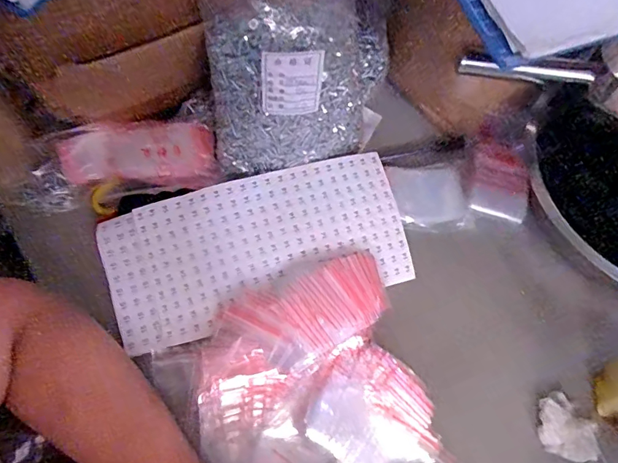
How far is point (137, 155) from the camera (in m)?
0.400
